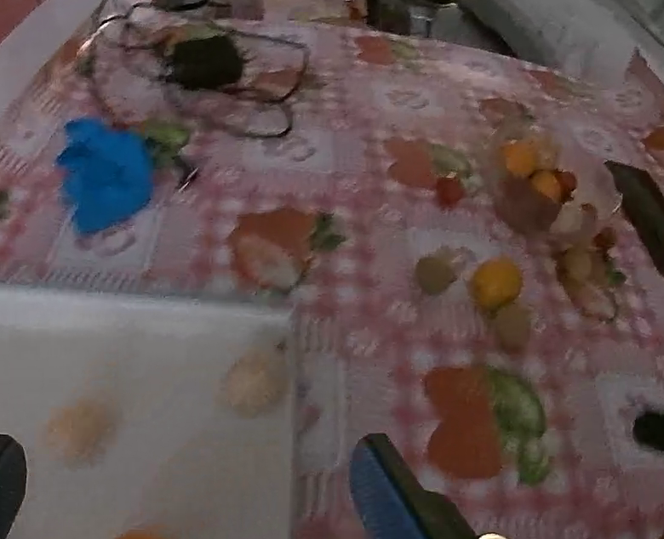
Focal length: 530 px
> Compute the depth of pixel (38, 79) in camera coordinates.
Around 42.2 centimetres.
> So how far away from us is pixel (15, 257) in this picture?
Around 31.2 centimetres.
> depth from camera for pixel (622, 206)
Around 47.6 centimetres.
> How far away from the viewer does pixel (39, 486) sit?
Around 21.0 centimetres.
